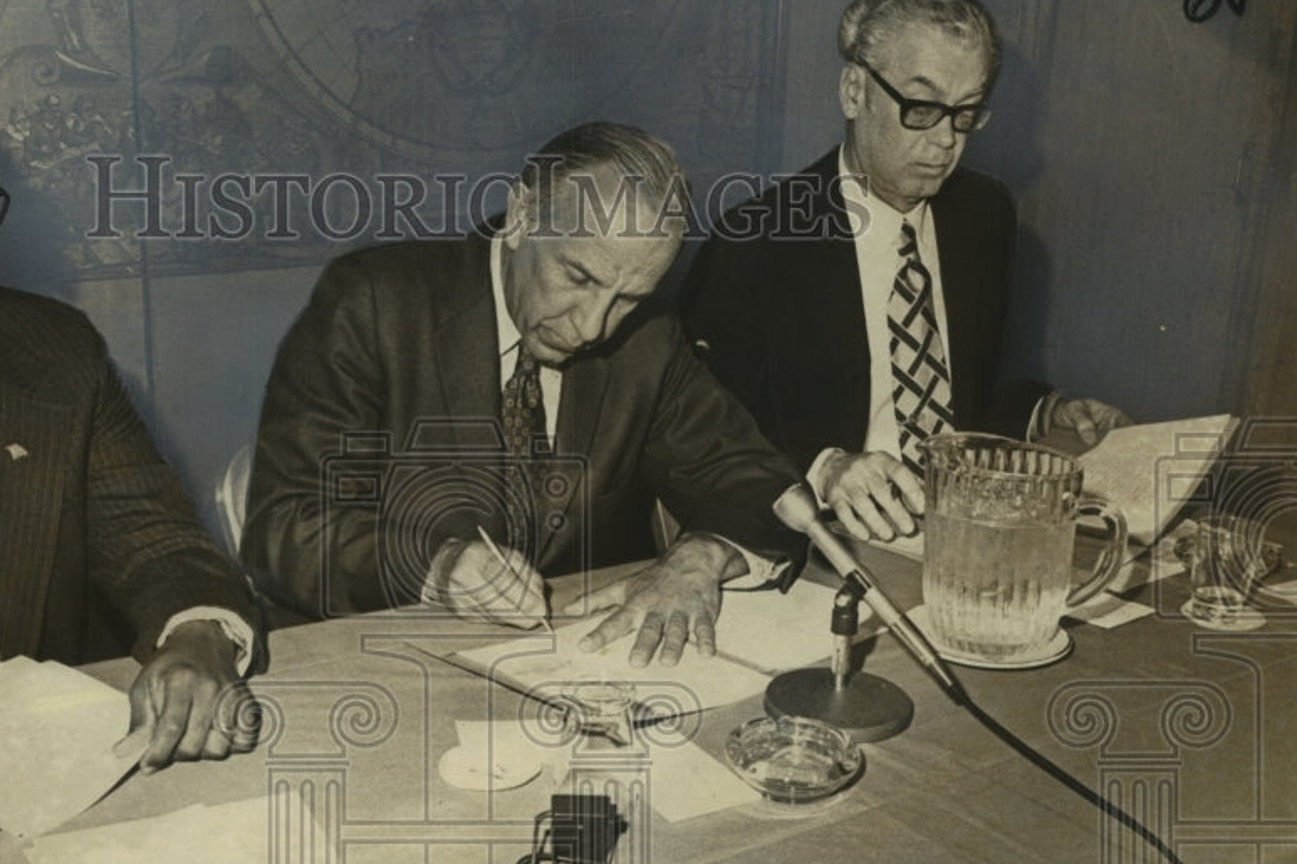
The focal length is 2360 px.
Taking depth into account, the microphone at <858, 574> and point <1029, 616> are 16cm apart.
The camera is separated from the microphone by 196cm.
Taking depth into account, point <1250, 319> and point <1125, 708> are 42cm apart.
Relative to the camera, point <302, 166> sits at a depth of 187cm.
